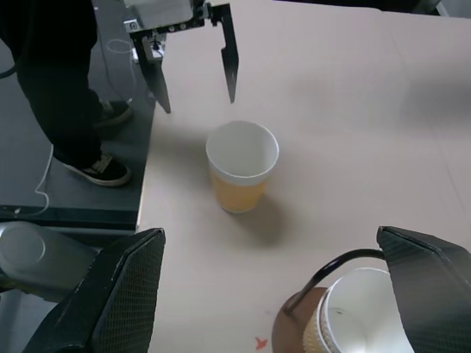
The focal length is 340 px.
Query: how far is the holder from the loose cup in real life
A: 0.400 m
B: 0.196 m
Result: B
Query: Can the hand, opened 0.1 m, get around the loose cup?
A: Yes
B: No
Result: A
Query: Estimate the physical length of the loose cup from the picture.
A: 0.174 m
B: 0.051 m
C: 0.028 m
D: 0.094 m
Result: D
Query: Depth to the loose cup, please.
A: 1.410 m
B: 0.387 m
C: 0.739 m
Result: B
